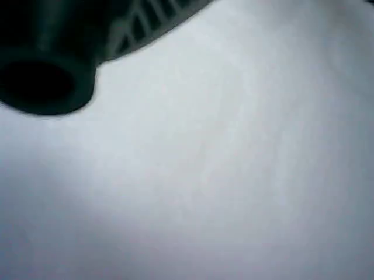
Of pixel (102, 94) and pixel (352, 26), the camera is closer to pixel (352, 26).
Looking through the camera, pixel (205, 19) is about 14.1 centimetres away.
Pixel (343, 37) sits 14.1 centimetres from the camera.
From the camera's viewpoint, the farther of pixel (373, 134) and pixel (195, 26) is pixel (373, 134).
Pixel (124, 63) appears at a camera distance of 15.6 centimetres.
